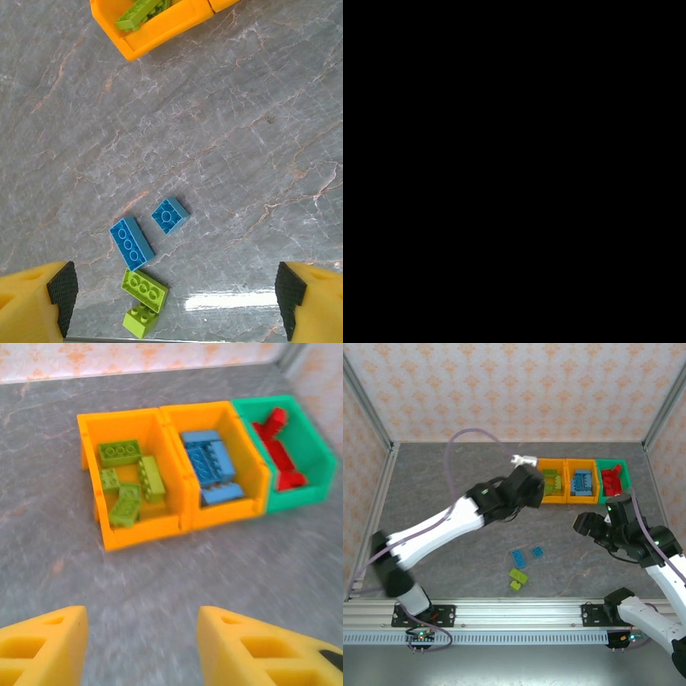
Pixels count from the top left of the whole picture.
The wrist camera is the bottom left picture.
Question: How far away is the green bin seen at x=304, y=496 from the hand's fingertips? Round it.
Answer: 43cm

